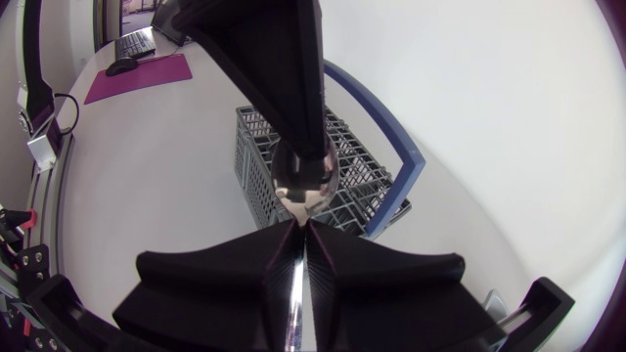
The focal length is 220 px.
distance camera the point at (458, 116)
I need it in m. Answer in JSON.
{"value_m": 0.512}
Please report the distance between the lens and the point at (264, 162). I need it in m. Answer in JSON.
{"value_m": 0.236}
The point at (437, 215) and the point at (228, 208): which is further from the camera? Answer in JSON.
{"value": "point at (437, 215)"}
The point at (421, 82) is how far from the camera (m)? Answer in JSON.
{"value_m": 0.577}
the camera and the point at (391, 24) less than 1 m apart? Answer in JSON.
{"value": true}
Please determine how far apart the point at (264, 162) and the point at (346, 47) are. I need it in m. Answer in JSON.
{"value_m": 0.719}
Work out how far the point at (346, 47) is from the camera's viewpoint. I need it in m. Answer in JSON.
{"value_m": 0.759}
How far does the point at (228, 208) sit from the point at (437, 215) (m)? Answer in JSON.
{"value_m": 0.420}
